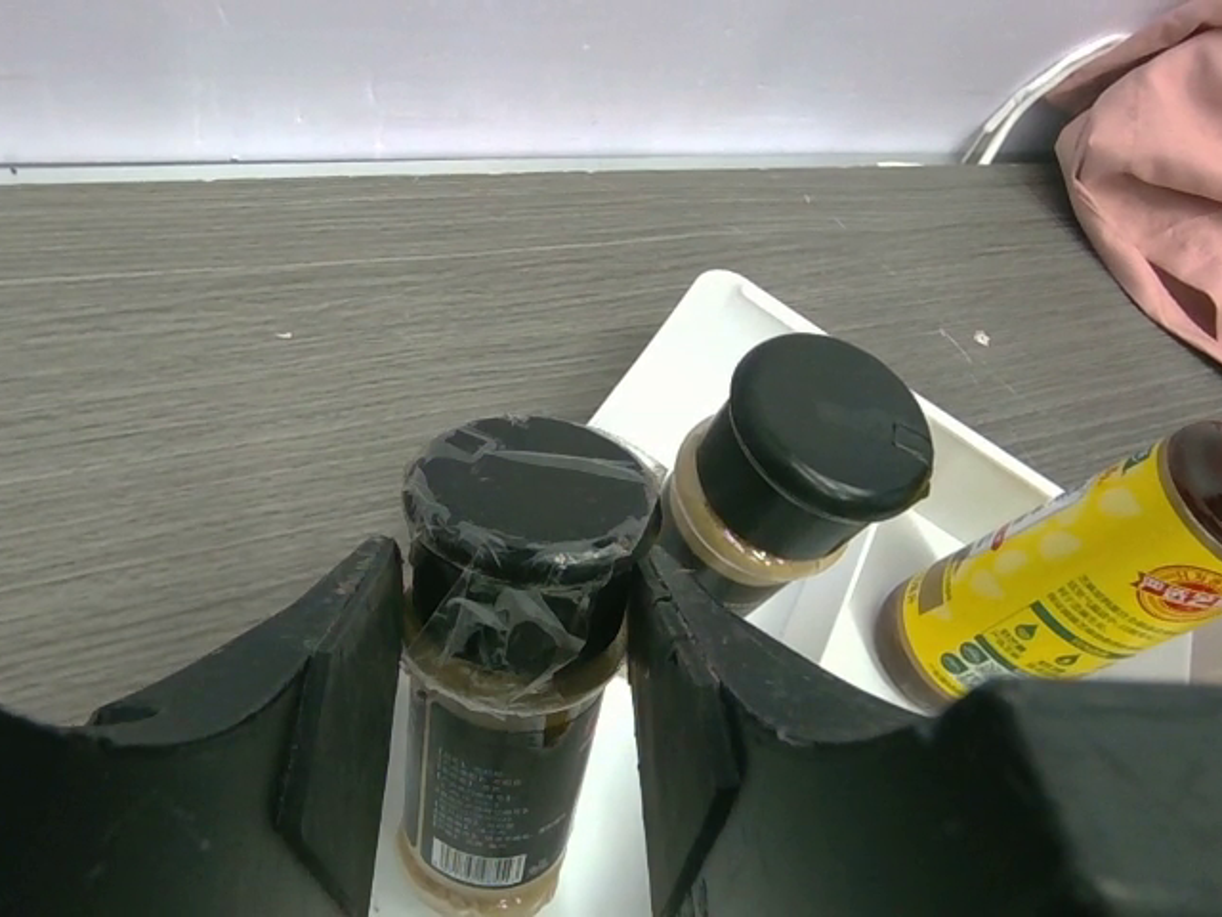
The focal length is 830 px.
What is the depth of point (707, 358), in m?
0.287
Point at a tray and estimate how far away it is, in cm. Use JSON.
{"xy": [730, 316], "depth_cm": 27.2}
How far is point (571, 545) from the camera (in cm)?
11.6
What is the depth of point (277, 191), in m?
0.291
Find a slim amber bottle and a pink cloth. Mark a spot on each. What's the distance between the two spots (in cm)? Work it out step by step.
Slim amber bottle: pixel (1190, 533), depth ≈ 16.5 cm
Pink cloth: pixel (1196, 144), depth ≈ 37.8 cm
Difference across the image ≈ 24.0 cm
Depth difference = 37.8 - 16.5 = 21.3 cm
Straight-line distance = √(difference across the image² + depth difference²) = √(24.0² + 21.3²) = 32.1 cm
